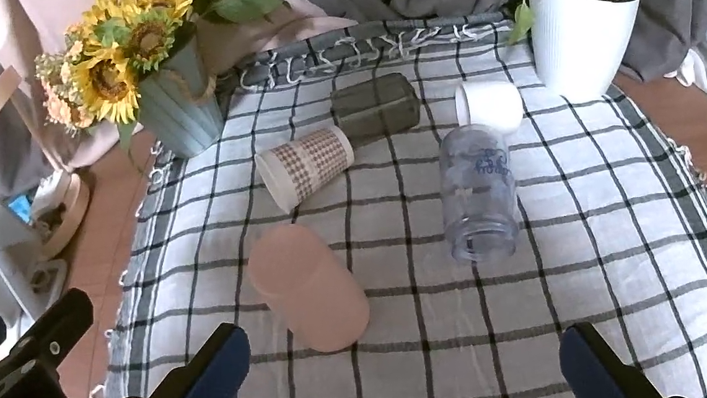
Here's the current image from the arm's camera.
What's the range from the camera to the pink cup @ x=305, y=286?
~23.9 cm
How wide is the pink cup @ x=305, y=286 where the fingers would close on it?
~6.2 cm
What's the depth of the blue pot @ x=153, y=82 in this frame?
~36.7 cm
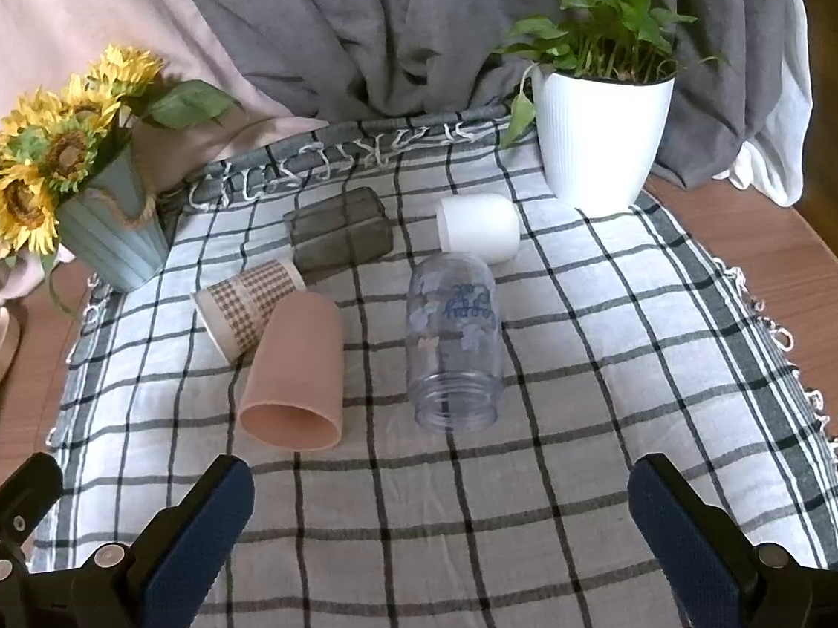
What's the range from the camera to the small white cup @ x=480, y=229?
~37.4 cm
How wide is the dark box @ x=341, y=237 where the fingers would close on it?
~9.3 cm
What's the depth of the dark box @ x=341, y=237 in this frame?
~40.6 cm
